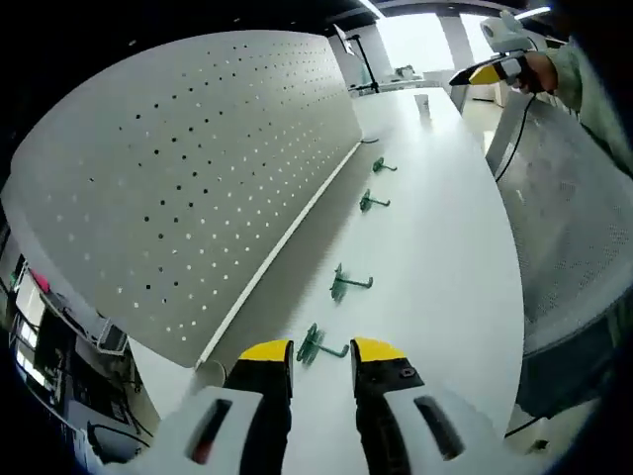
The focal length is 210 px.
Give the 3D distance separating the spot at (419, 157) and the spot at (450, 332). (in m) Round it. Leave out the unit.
0.39
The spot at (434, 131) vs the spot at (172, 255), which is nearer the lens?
spot at (172, 255)
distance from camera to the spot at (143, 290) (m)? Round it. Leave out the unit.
0.16
